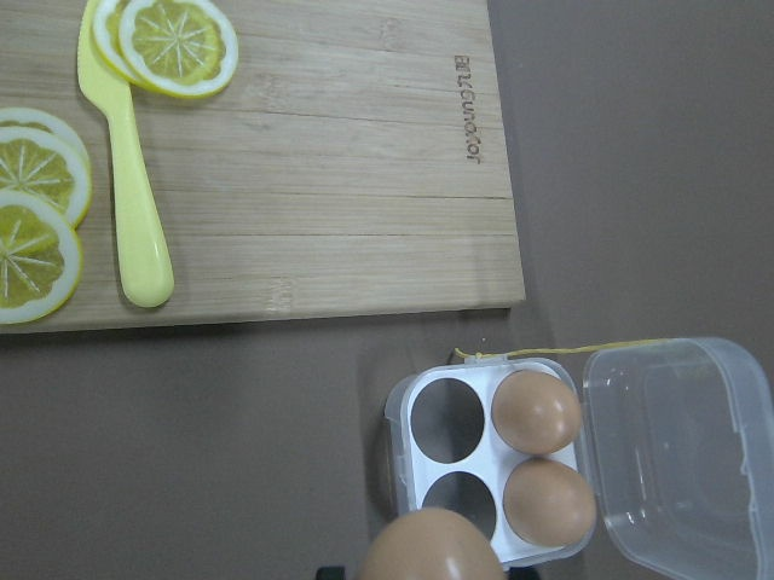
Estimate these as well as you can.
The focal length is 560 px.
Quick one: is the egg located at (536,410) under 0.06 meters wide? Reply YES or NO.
YES.
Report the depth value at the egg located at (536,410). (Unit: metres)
0.279 meters.
